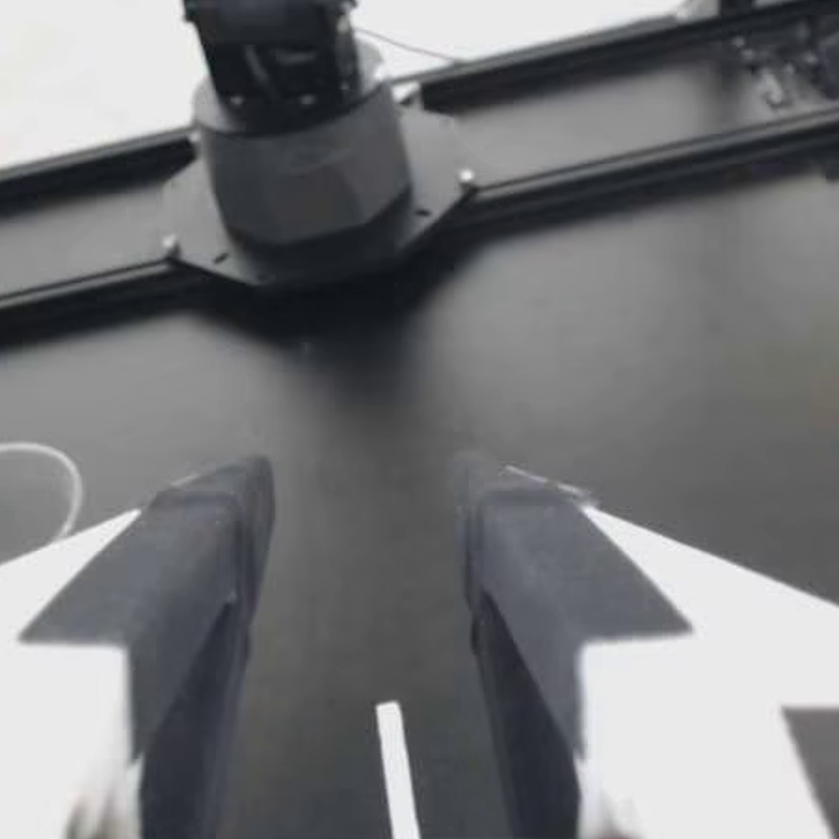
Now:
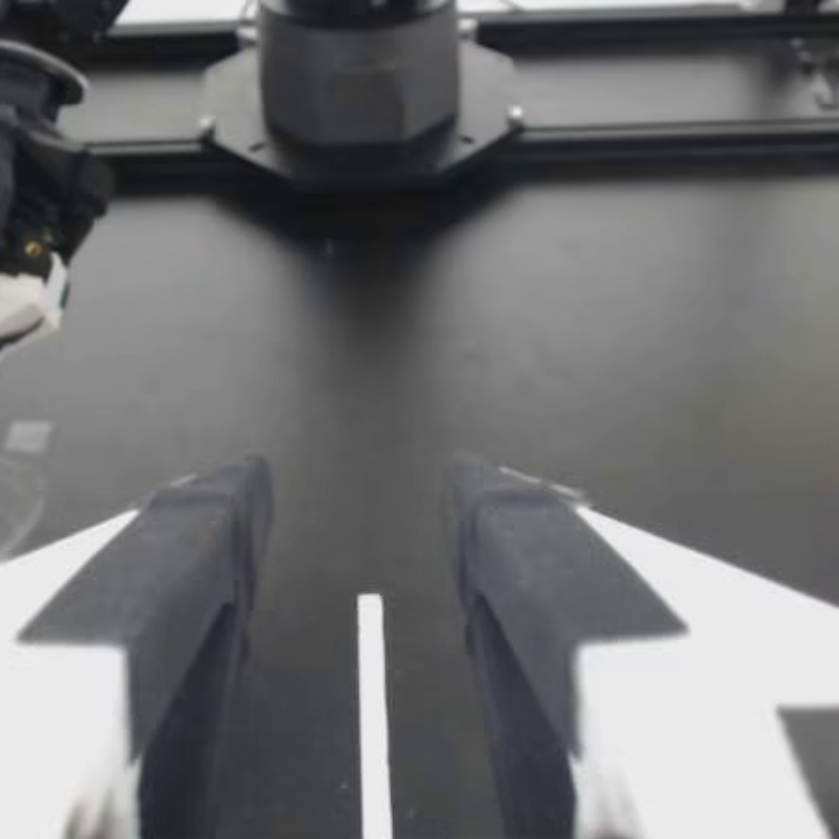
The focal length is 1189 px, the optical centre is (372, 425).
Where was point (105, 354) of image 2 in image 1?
[106, 495]
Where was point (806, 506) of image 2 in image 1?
[807, 533]
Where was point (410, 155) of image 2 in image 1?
[370, 238]
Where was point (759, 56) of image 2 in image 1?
[704, 63]
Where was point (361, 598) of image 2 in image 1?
[380, 704]
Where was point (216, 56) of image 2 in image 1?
[173, 166]
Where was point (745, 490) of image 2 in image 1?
[744, 526]
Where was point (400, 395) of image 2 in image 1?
[394, 487]
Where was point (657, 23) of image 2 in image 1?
[596, 49]
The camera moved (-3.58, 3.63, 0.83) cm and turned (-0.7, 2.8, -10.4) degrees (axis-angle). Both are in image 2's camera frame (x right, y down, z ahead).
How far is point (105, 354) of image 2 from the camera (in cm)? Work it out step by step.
In image 1: (106, 495)
Lens distortion: small
Corrected for the turn = (106, 495) rotated by (0.7, -2.8, 10.4) degrees = (38, 426)
Disparity in y = 426 − 354 = 72 px
Pixels from centre = 426 − 425 = 1 px
Depth = (focal length × move down − pixels from centre × move ahead) ÷ disparity = (1189 × 3.63 − 1 × 0.83) ÷ 72 = (4316.07 − 0.83) ÷ 72 = 4315.24 ÷ 72 = 59.9 cm
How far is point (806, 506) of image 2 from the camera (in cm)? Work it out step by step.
In image 1: (807, 533)
Lens distortion: small
Corrected for the turn = (807, 533) rotated by (0.7, -2.8, 10.4) degrees = (717, 587)
Disparity in x = 717 − 806 = -89 px
Pixels from centre = 717 − 372 = 345 px
Depth = (focal length × move right − pixels from centre × move ahead) ÷ disparity = (1189 × (-3.58) − 345 × 0.83) ÷ (-89) = (-4256.62 − 286.35) ÷ (-89) = -4542.97 ÷ (-89) = 51.0 cm
